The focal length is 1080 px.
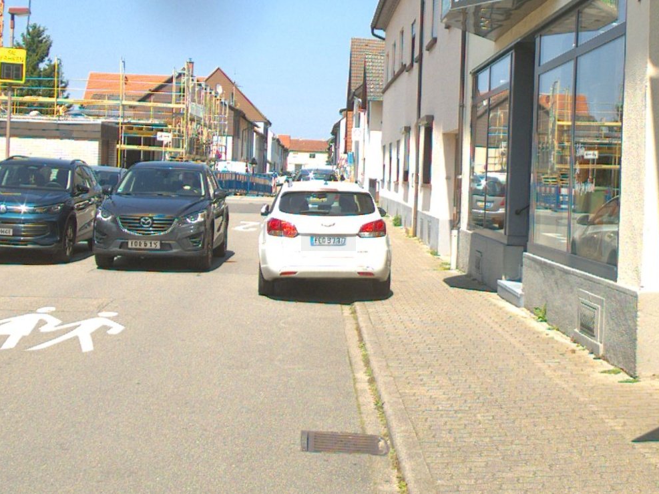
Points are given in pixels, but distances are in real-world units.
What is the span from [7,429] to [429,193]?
1861 cm

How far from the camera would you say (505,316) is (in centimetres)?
1216

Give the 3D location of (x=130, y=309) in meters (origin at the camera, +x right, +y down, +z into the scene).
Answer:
(-2.24, 0.67, 12.38)

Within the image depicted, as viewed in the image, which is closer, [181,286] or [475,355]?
[475,355]

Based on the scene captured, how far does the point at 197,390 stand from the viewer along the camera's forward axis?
315 inches

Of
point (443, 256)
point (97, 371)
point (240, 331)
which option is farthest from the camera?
point (443, 256)

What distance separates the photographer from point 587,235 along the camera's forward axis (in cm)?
1137

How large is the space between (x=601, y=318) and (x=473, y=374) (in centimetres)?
157

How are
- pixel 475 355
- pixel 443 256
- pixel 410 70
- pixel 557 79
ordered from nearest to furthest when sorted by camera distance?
1. pixel 475 355
2. pixel 557 79
3. pixel 443 256
4. pixel 410 70

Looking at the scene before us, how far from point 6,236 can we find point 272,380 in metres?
10.3

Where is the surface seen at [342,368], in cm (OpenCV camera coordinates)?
(12, 98, 927)

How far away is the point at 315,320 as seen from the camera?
40.4 feet

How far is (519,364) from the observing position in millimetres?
9064

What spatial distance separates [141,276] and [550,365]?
8637 millimetres

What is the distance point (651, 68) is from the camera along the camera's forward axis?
27.1 ft

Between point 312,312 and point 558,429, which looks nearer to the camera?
point 558,429

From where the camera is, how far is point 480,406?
7.54 m

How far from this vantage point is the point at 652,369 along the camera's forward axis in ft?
27.2

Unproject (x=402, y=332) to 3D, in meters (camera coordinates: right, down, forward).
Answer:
(0.75, 0.83, 11.10)

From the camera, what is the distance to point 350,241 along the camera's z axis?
46.0 ft

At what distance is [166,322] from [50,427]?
485cm

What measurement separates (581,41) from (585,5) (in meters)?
0.36
